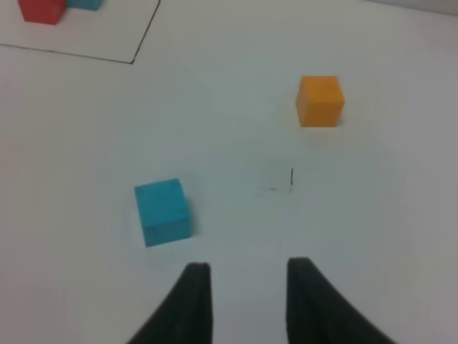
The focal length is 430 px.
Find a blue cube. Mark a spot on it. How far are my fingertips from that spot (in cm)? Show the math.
Where the fingertips would meet: pixel (244, 285), depth ≈ 12.0 cm
Blue cube: pixel (163, 211), depth ≈ 36.1 cm
Forward = object depth - fingertip depth = 36.1 - 12.0 = 24.1 cm
Right of the fingertips ≈ -5.8 cm
Down from the fingertips ≈ 0.0 cm
Distance = sqrt(forward^2 + right^2 + down^2) = sqrt(24.1^2 + (-5.8)^2 + 0.0^2) = 24.8 cm
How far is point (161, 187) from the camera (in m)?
0.38
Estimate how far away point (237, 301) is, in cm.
35.9
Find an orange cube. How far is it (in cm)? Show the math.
Pixel: (320, 100)
Opposite edges: (320, 76), (320, 127)
Apparent size = 127 - 76 = 51 px
Real size ≈ 5.5 cm
Distance from the camera = focal length * real size / apparent size = 430 * 5.5 / 51 = 46.4 cm
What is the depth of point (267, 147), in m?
0.46
